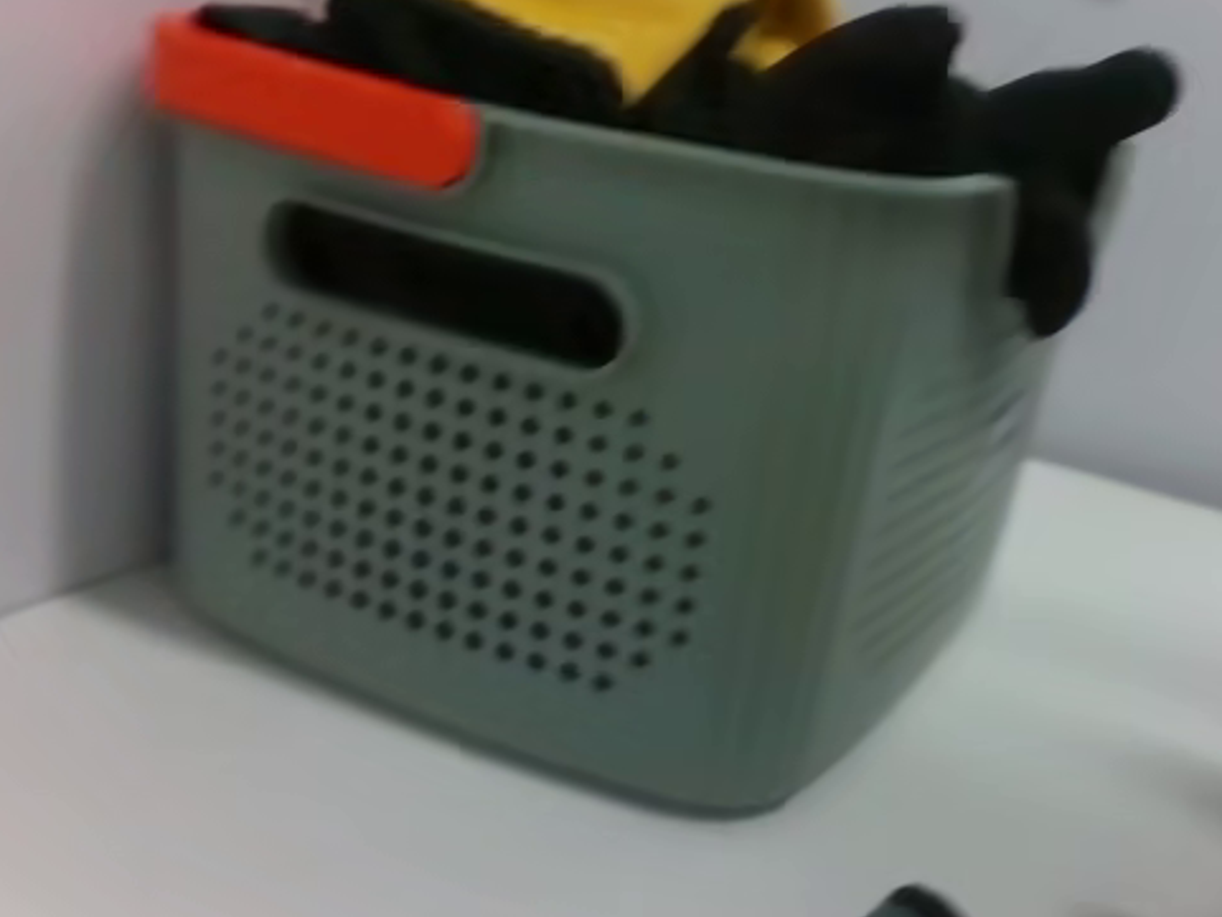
width of the red-orange strip at (354, 120) (cm)? Tell me briefly.

About 2.5 centimeters across.

